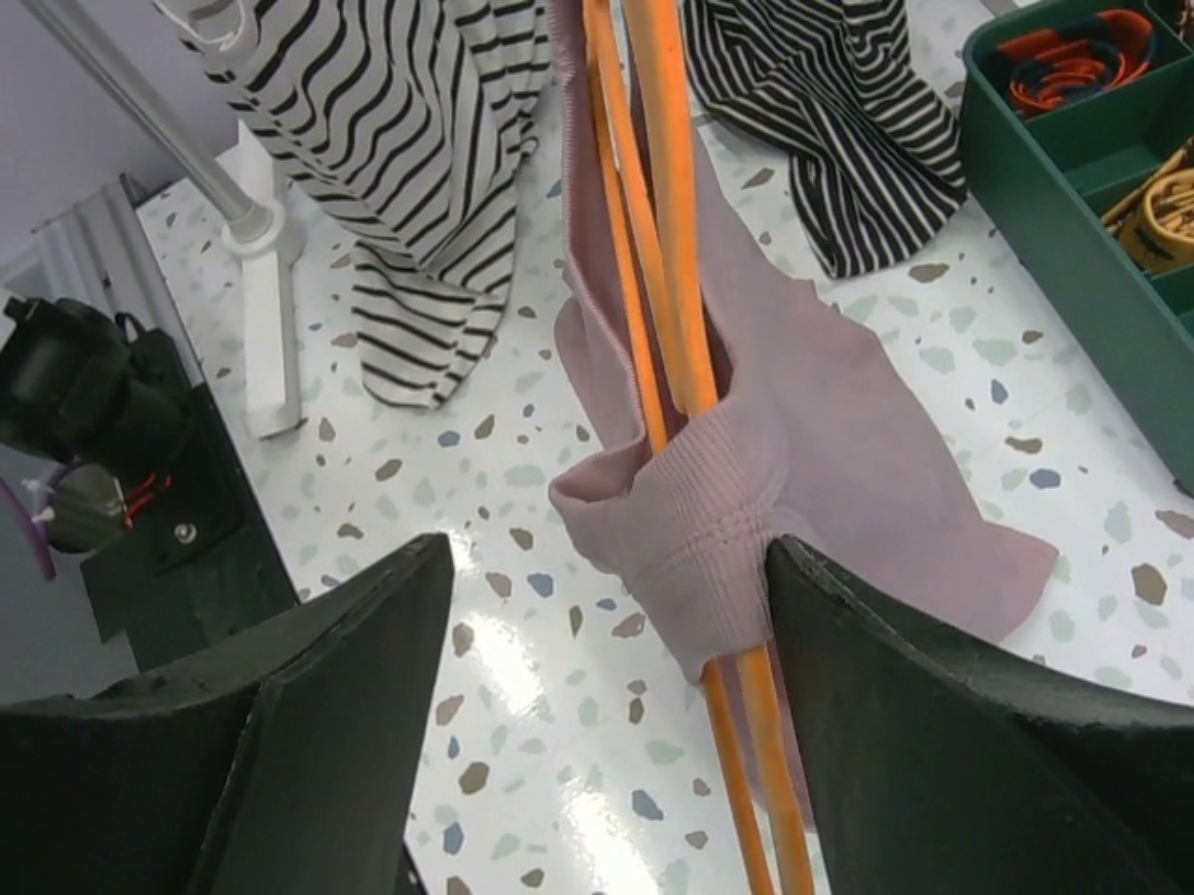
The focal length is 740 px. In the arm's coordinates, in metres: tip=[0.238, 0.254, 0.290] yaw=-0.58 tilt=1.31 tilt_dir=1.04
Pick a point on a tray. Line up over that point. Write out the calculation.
Tray: pixel (1045, 245)
Going straight down, the gripper lands at: (609, 553)
Offset right in the image ≈ 0.209 m
Offset up in the image ≈ 0.238 m
Image right, in the arm's axes = (cos(yaw), sin(yaw)) = (cos(-0.58), sin(-0.58)) = (0.836, -0.548)
Image up, in the arm's axes = (-sin(yaw), cos(yaw)) = (0.548, 0.836)
Move = offset right · image right + offset up · image up = 0.209 · (0.836, -0.548) + 0.238 · (0.548, 0.836) = (0.305, 0.084) m
Target = tip + move = (0.238, 0.254) + (0.305, 0.084) = (0.543, 0.338) m
Distance to move = √(0.305² + 0.084²) = 0.316 m
Already lined up (within 0.02 m)? 0.316 ≥ 0.02, so no
